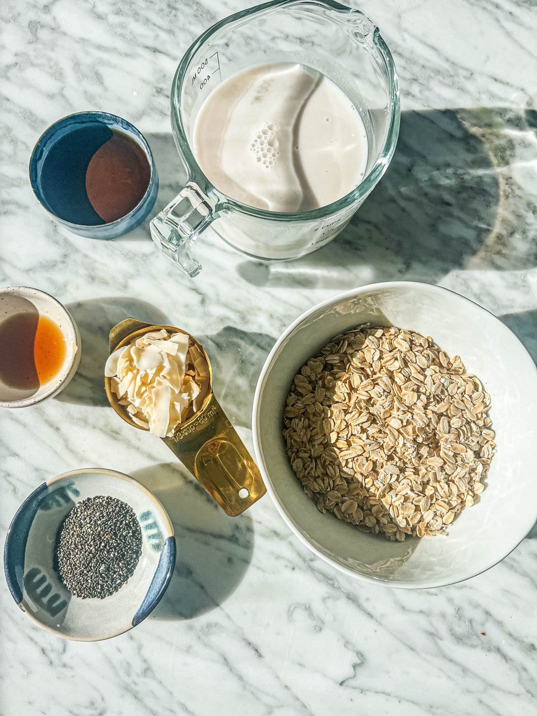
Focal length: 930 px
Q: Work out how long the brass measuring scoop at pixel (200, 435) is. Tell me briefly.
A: Measured end to end, the brass measuring scoop at pixel (200, 435) is approximately 12.8cm.
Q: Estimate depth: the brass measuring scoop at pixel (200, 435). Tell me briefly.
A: The distance between the lens and the brass measuring scoop at pixel (200, 435) is 53.2cm.
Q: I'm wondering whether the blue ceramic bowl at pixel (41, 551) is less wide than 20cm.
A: yes
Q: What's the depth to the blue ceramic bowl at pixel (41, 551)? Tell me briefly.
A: In camera coordinates, the blue ceramic bowl at pixel (41, 551) has a depth of 52.6cm.
